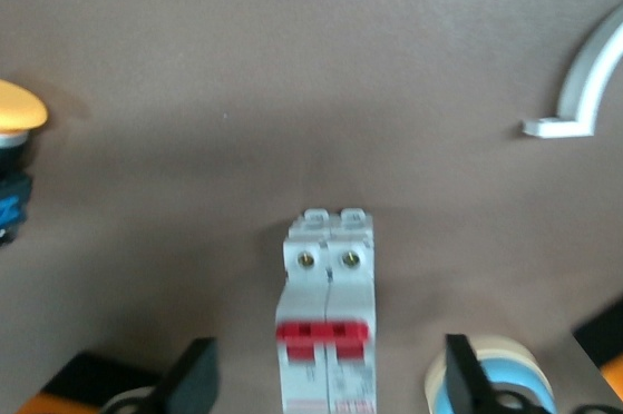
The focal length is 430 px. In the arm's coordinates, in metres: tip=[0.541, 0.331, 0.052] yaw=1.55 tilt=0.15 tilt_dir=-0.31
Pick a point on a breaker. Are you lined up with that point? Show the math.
Breaker: pixel (327, 311)
Going straight down, the gripper lands at: (330, 347)
Gap right in the picture ≈ 0.000 m
Gap up in the picture ≈ 0.019 m
Picture right, in the arm's axes = (cos(yaw), sin(yaw)) = (cos(1.55), sin(1.55)) = (0.021, 1.000)
Picture up, in the arm's axes = (-sin(yaw), cos(yaw)) = (-1.000, 0.021)
Move = gap right × picture right + gap up × picture up = 0.000 × (0.021, 1.000) + 0.019 × (-1.000, 0.021) = (-0.019, 0.000) m
Target = tip + move = (0.541, 0.331) + (-0.019, 0.000) = (0.522, 0.331) m
Distance to move = √((-0.019)² + 0.000²) = 0.019 m
Lined up (within 0.02 m)? 0.019 < 0.02, so yes
